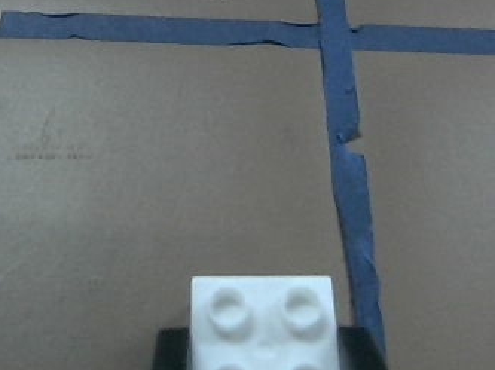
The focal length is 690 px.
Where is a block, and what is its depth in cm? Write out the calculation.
Position in the image: (263, 349)
Edge pixels: (191, 358), (338, 358)
Size in pixels = 338 − 191 = 147 px
Actual size ≈ 3.1 cm
Distance = focal length × actual size ÷ size in pixels = 690 × 3.1 ÷ 147 = 14.6 cm
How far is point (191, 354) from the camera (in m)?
0.146
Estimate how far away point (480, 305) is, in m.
0.176
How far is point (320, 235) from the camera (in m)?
0.183
